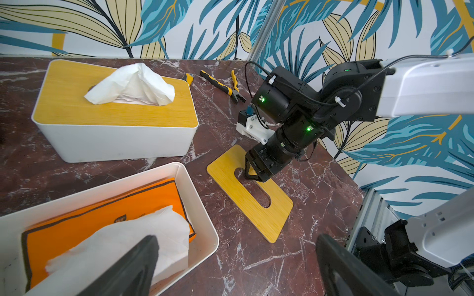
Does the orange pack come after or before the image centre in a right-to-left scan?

after

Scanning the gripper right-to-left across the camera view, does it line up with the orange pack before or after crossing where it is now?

after

